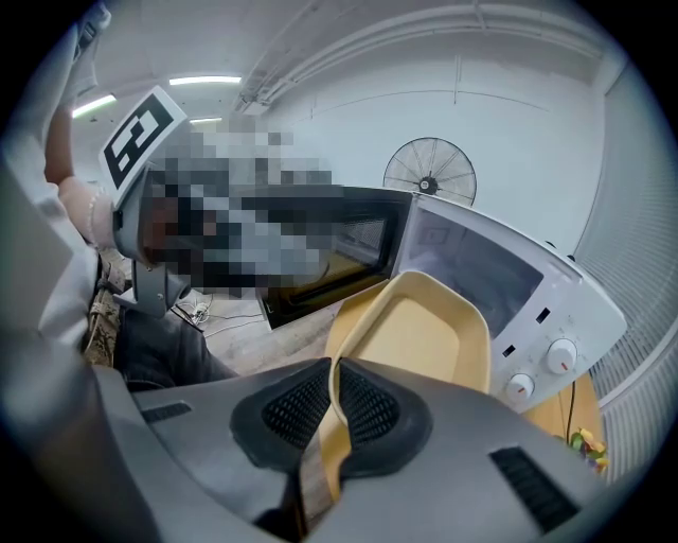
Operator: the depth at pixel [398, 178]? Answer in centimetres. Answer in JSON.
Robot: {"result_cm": 138.0}
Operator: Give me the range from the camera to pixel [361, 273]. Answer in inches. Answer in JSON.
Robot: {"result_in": 15.9}
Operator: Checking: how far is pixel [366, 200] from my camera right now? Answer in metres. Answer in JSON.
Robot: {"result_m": 0.317}
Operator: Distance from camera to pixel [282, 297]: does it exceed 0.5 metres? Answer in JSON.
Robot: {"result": false}
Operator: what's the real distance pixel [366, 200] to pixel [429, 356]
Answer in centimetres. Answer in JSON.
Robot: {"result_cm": 30.1}
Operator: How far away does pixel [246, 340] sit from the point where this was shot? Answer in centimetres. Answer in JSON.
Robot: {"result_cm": 97.5}
